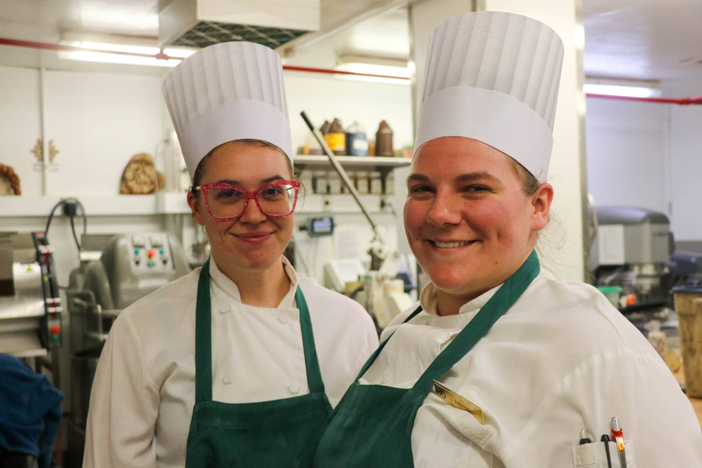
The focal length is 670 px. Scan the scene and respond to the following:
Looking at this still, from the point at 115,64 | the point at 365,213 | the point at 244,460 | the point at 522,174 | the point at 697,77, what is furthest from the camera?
the point at 697,77

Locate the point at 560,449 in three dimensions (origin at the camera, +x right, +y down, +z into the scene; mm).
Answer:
(307, 316, 985)

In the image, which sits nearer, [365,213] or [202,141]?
[202,141]

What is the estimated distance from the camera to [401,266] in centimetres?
616

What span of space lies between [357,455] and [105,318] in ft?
11.8

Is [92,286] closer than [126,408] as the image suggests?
No

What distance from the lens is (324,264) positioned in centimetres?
612

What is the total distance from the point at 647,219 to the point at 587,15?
2.08 metres

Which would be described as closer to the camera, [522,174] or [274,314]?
[522,174]

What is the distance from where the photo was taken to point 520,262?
118 centimetres

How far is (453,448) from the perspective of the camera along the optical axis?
3.51ft

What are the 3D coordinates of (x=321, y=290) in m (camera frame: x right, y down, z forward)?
(-0.08, 0.15, 1.75)

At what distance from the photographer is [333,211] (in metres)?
6.21

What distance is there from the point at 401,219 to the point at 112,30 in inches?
98.8

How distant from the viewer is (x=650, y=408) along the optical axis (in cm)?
95

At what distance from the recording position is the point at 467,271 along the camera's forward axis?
1.14m

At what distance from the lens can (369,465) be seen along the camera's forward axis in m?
1.16

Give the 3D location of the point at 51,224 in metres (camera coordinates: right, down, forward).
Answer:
(-2.47, -0.08, 5.54)

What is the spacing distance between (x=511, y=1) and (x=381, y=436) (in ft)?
8.26

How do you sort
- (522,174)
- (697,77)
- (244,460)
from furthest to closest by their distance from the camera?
1. (697,77)
2. (244,460)
3. (522,174)

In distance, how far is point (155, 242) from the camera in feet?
15.6

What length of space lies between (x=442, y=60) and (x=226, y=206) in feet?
1.90

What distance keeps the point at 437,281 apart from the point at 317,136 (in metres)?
2.73
